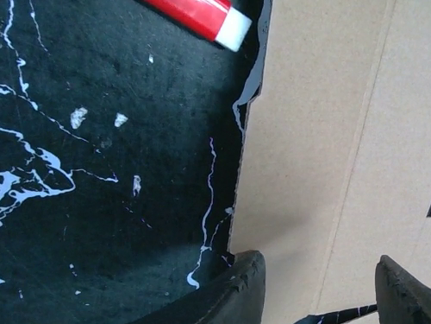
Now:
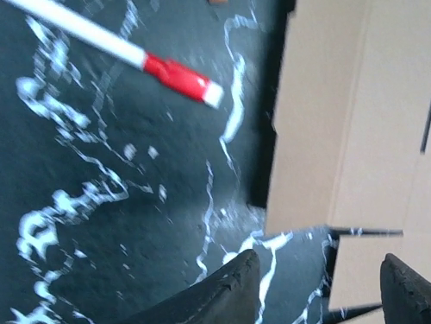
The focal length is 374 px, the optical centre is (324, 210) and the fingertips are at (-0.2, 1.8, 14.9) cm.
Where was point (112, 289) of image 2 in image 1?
out of view
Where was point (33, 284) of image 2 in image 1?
out of view
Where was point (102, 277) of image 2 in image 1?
[37, 311]
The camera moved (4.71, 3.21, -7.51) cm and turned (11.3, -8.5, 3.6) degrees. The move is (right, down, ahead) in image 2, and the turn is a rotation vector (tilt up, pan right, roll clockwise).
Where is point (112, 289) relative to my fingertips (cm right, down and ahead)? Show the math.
Match in image 1: out of view, so can't triangulate
Depth by eye ≈ 22.1 cm
Right of the camera ≈ -12.7 cm
Down from the camera ≈ 4.7 cm
From the fingertips = (right, down, depth) - fingertips = (-12.7, 4.7, 22.1) - (-0.2, 1.8, 14.9) = (-12.5, 2.9, 7.2) cm
If I closed now, would that point be between the fingertips? no
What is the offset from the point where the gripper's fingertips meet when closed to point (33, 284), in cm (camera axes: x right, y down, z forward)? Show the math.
Match in image 1: out of view, so can't triangulate
Depth by eye ≈ 20.5 cm
Right of the camera ≈ -16.2 cm
Down from the camera ≈ 4.1 cm
From the fingertips = (right, down, depth) - fingertips = (-16.2, 4.1, 20.5) - (-0.2, 1.8, 14.9) = (-16.0, 2.3, 5.6) cm
If I closed now, would that point be between the fingertips? no
